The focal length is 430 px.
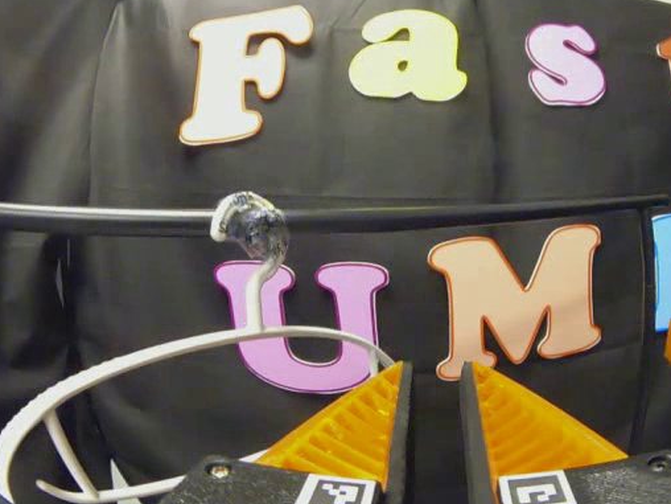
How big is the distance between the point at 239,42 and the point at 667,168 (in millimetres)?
1000

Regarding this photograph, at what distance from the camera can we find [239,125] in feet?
2.547

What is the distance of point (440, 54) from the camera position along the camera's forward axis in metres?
0.743

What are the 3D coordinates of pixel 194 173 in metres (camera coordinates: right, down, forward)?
(-0.279, -0.157, 0.781)

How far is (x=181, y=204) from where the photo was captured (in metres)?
0.776

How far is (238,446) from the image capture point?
685 mm

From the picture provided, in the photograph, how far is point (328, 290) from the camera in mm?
721

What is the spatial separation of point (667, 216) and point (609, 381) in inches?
15.94

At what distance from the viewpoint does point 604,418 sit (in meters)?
0.666

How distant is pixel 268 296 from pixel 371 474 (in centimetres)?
64.7

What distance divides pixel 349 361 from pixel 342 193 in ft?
1.077

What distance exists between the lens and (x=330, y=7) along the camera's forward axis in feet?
2.616

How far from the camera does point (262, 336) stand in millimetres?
235

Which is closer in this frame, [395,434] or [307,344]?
[395,434]

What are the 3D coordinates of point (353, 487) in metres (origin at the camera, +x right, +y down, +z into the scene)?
(0.000, 0.062, 0.084)
